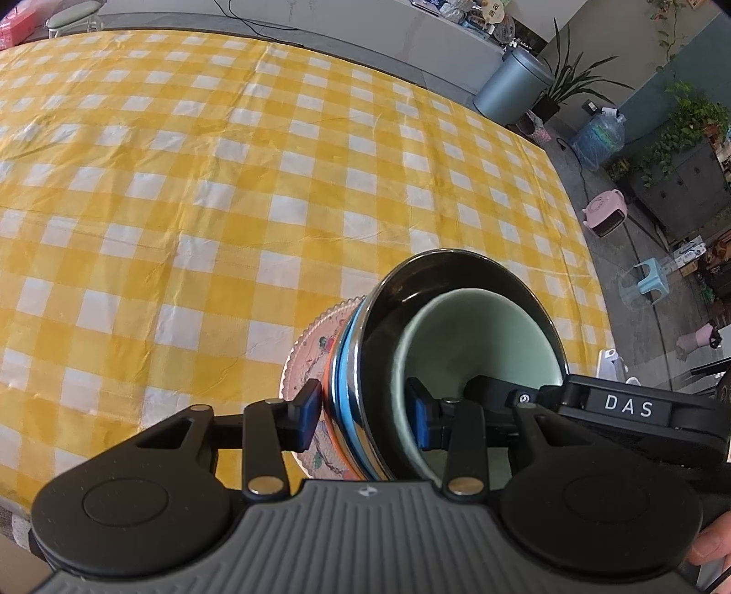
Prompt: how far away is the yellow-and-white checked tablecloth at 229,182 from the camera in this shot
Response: 259 mm

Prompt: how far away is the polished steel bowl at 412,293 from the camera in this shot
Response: 145 mm

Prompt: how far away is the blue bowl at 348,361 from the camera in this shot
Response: 118 mm

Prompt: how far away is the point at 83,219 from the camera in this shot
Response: 194 mm

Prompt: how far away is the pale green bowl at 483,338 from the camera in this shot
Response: 160 mm

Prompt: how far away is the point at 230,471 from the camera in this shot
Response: 180 mm

